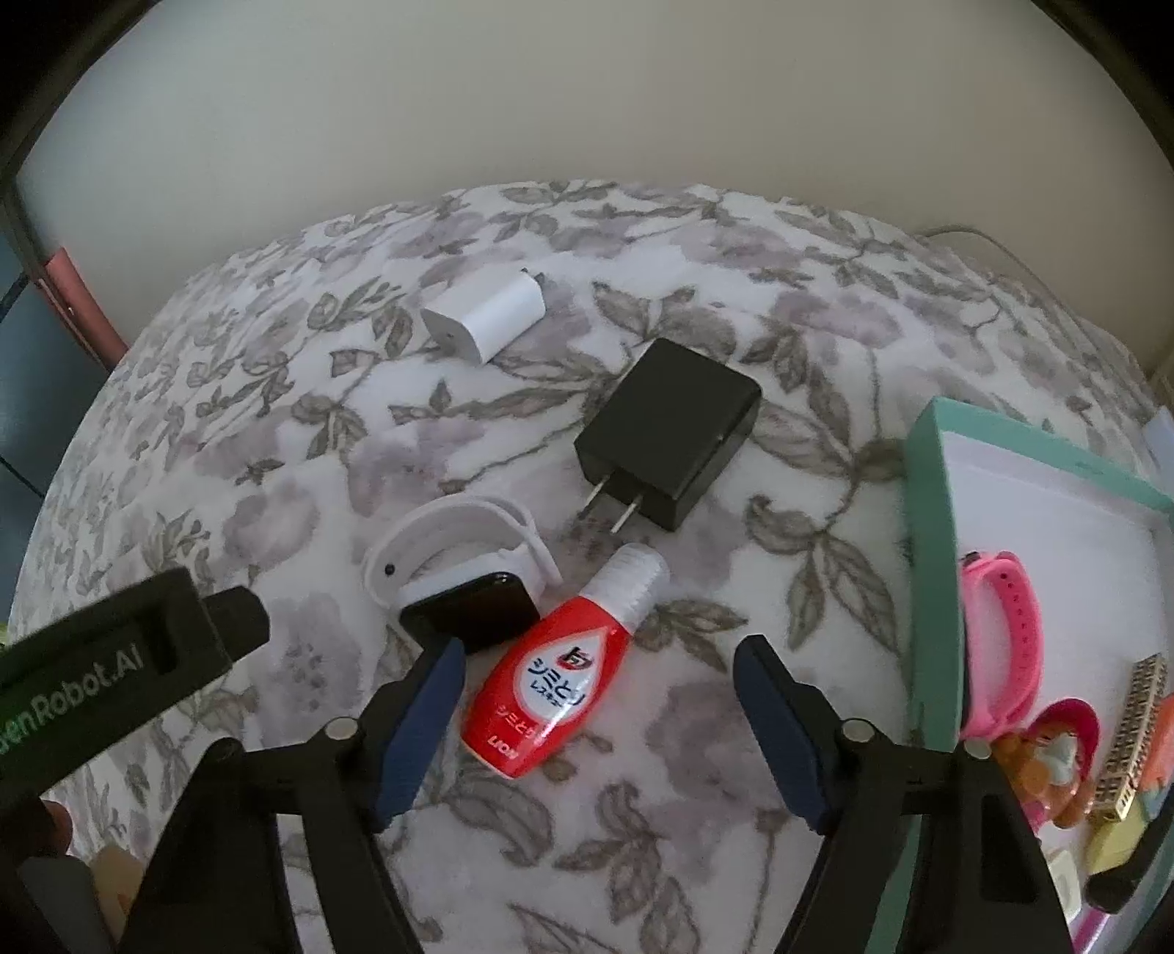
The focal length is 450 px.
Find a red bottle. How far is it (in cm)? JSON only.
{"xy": [552, 677], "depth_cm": 10.8}
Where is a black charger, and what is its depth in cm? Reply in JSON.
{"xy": [679, 415], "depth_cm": 13.2}
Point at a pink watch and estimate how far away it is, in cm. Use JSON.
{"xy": [980, 571], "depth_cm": 10.5}
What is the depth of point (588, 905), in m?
0.094
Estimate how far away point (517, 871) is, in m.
0.100
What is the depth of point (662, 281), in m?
0.203
